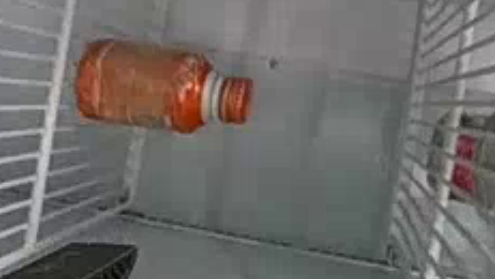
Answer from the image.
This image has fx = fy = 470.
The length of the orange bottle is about 5.0 inches.
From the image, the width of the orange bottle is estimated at 2.3 inches.
